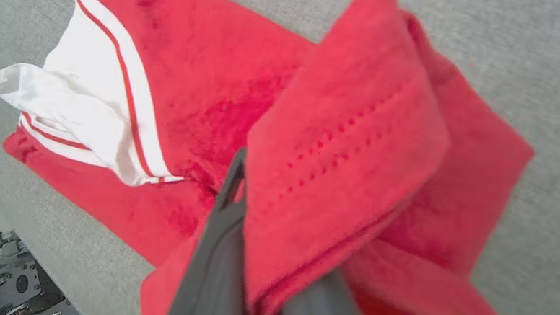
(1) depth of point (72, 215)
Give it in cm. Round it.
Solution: approx. 23 cm
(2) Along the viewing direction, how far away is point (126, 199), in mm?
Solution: approx. 209 mm
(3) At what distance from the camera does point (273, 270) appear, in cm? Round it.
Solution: approx. 7 cm
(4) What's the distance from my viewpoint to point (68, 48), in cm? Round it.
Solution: approx. 23 cm
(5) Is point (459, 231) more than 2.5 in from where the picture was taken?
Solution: yes
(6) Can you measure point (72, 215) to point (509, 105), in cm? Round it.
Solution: approx. 26 cm
